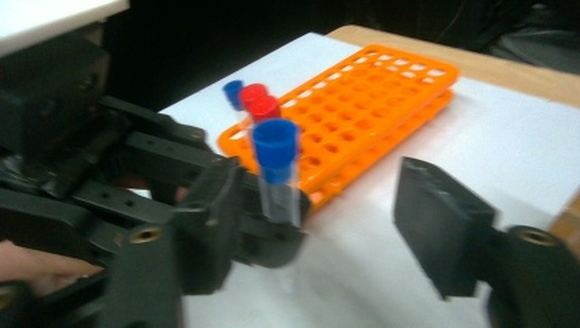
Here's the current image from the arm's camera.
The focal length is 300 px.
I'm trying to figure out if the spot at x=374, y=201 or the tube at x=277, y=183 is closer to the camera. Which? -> The tube at x=277, y=183, I think.
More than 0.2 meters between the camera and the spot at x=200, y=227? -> No.
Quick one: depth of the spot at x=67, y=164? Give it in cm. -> It's about 11.9 centimeters away.
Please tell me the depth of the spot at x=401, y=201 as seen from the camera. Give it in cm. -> Maybe 9.7 centimeters.
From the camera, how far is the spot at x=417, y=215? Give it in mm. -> It's about 88 millimeters away.
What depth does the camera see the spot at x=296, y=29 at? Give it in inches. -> Roughly 53.4 inches.
